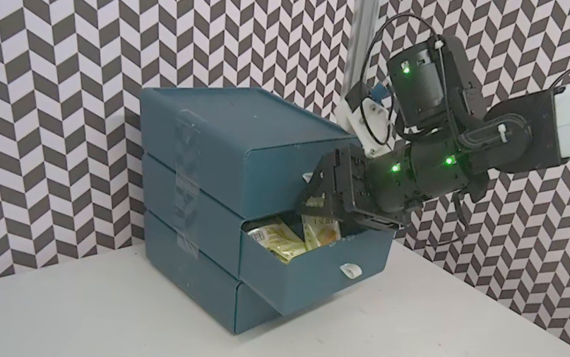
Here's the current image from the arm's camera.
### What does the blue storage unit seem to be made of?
It seems to be made of plastic.

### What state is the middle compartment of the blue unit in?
Pulled open

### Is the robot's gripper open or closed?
Hard to tell from this angle

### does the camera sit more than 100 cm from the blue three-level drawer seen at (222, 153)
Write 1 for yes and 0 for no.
0

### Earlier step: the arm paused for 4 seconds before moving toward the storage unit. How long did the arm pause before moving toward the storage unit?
The arm paused for 4 seconds.

